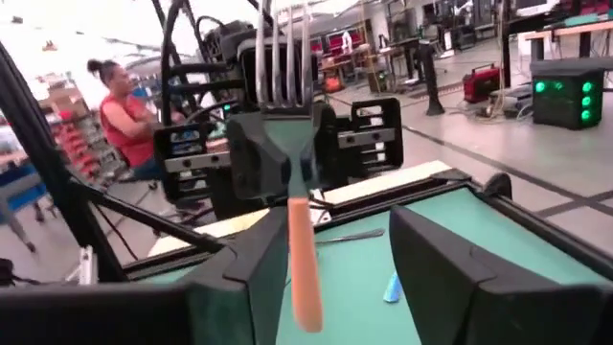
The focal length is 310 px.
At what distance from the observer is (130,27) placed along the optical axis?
3.915 metres

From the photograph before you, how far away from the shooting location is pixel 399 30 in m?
5.056

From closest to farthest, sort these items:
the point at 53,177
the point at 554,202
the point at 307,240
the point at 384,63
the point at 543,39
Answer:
the point at 307,240 → the point at 53,177 → the point at 554,202 → the point at 543,39 → the point at 384,63

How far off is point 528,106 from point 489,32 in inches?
91.11

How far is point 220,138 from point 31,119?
18.95 inches

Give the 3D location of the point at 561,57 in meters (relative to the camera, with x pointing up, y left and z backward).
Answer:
(1.162, -2.616, -3.121)

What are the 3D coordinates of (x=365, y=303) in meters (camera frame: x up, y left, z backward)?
(-0.177, -0.084, -0.421)

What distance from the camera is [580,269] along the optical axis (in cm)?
37.8

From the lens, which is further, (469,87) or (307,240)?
(469,87)

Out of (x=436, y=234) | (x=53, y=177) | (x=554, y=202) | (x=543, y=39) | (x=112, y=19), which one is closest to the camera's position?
(x=436, y=234)

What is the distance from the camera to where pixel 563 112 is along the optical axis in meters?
2.993

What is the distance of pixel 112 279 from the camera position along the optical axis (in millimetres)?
597

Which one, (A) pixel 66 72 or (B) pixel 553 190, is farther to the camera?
(A) pixel 66 72

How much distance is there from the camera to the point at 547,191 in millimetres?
2145

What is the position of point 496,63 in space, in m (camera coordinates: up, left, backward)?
(1.574, -2.788, -4.457)

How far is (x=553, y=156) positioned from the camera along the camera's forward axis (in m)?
2.550

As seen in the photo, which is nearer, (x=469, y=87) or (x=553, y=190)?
(x=553, y=190)

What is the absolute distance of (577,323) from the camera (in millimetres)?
40

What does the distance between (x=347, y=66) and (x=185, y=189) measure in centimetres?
521.9

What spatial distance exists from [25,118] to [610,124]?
405.1 centimetres

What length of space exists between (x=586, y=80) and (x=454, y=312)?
3.800m

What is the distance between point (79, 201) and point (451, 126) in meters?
4.096

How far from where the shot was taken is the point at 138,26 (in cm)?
392.0
